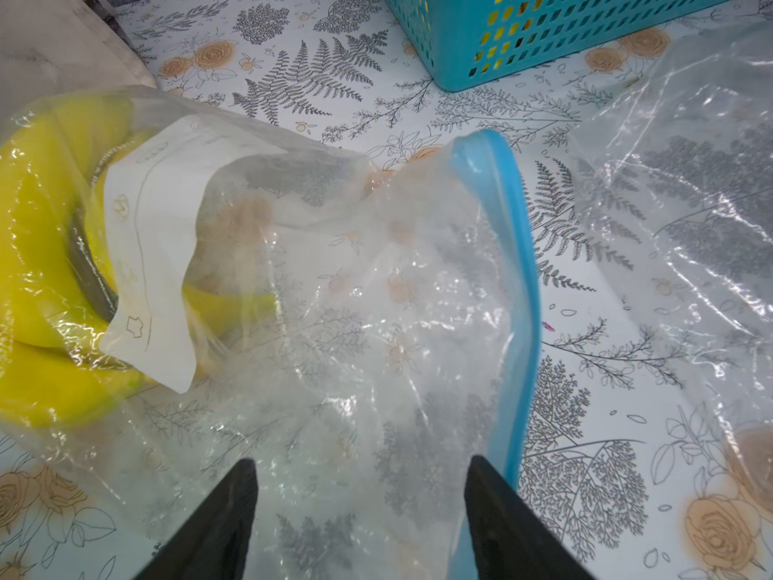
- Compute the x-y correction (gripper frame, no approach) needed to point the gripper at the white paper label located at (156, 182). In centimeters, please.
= left by 8.8, then up by 6.2
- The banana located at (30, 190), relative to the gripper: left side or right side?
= left
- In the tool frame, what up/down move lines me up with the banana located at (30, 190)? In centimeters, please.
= up by 5.7
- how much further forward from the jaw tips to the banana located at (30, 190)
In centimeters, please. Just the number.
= 9.5
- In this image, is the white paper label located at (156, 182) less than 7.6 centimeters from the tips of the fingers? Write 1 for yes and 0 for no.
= 0
